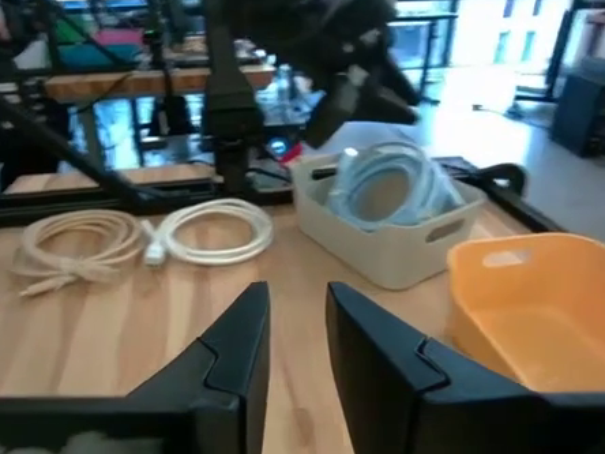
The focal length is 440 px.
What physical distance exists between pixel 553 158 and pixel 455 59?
78.90 inches

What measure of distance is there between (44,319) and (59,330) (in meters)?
0.027

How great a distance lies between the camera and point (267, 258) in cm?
51.6

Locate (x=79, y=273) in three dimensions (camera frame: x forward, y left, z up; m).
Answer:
(0.458, 0.241, -0.050)

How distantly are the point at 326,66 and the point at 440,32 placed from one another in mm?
4688

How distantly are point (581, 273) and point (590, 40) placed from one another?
3.670 meters

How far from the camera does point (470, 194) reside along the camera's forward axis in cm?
49.2

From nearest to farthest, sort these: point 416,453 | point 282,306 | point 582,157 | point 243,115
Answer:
1. point 416,453
2. point 282,306
3. point 243,115
4. point 582,157

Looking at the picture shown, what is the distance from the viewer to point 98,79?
1484 millimetres

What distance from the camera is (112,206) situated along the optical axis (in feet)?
1.973

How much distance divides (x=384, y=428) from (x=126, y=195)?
0.582 m

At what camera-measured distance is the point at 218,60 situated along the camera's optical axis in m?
0.551

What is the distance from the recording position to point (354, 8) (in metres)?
0.370

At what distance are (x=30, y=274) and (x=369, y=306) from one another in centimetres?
48.2

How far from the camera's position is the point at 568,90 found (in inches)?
124.17

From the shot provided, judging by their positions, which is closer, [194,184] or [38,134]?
[38,134]

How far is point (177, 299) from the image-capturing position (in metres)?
0.447

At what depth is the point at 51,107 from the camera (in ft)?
5.057

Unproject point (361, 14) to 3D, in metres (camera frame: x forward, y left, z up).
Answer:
(0.374, -0.049, 0.177)

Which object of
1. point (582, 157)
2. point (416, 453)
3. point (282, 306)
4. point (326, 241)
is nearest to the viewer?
point (416, 453)

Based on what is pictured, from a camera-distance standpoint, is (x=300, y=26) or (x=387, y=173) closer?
(x=300, y=26)

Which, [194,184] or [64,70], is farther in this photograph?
[64,70]

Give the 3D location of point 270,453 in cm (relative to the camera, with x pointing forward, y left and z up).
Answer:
(30.6, 2.3, -15.8)
